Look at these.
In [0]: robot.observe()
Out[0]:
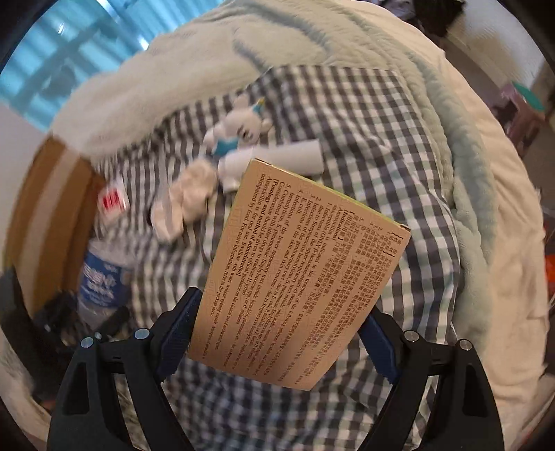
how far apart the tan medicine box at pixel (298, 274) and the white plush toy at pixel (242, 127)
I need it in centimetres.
17.1 cm
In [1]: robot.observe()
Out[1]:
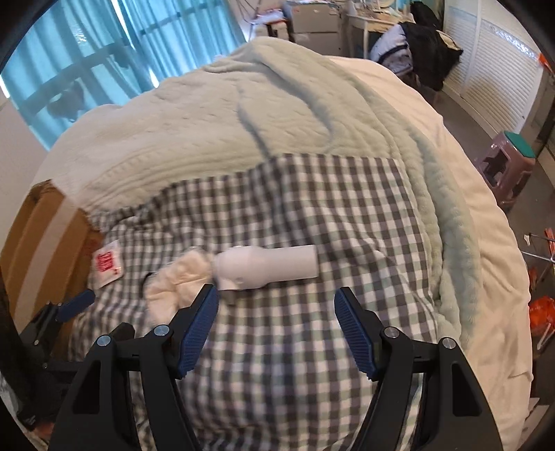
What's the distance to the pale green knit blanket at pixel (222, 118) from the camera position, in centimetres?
33.3 cm
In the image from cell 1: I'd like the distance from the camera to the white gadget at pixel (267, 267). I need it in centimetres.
19.7 cm
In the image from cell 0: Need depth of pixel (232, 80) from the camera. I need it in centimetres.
22.8 cm
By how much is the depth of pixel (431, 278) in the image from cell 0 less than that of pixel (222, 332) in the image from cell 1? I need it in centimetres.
5.8 cm
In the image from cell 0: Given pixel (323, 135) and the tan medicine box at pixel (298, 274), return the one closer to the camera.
the tan medicine box at pixel (298, 274)
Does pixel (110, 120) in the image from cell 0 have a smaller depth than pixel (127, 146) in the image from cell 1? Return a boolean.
true
